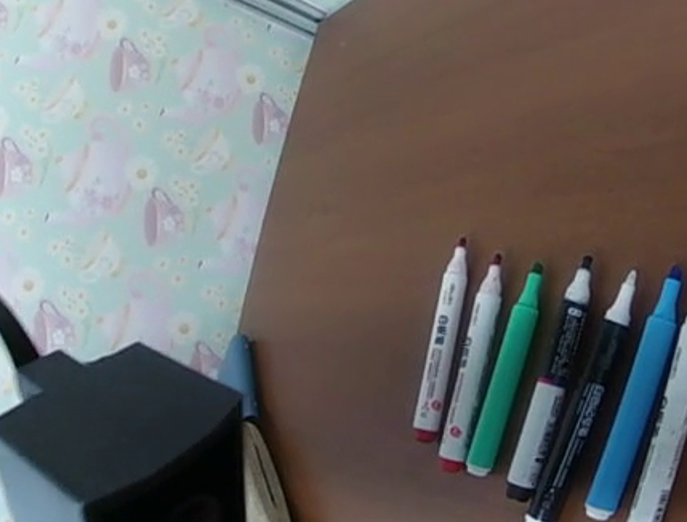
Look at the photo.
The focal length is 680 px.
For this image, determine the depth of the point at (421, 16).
590 millimeters
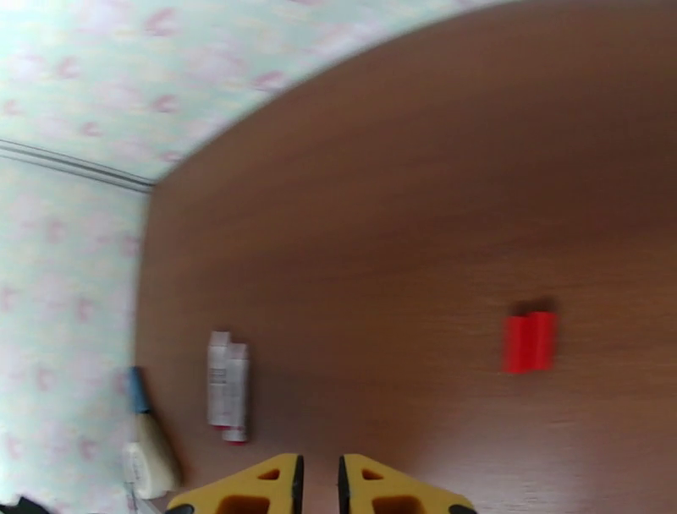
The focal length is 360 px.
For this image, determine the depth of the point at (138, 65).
387 millimeters
